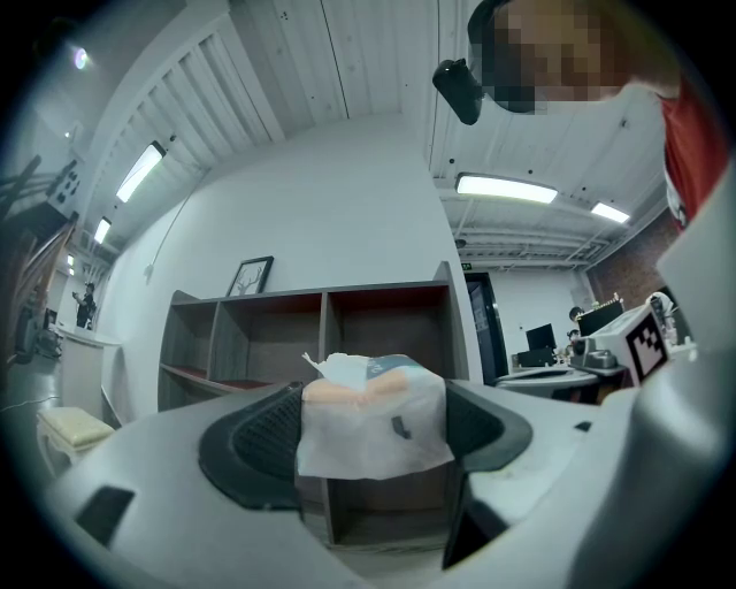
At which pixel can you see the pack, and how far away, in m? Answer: (372, 420), 0.07m
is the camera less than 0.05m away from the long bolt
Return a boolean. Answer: Long bolt not visible
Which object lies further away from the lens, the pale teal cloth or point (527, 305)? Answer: Not found
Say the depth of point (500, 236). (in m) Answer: 2.15
